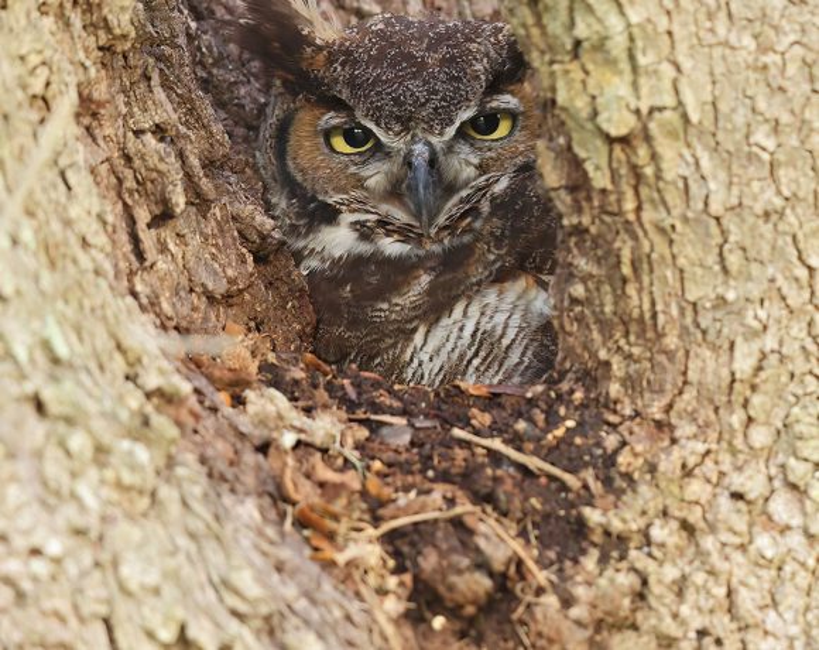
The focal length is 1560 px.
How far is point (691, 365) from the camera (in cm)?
65.7
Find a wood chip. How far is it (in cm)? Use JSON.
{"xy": [520, 458], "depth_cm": 66.2}
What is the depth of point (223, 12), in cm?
93.7
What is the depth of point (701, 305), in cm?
65.2
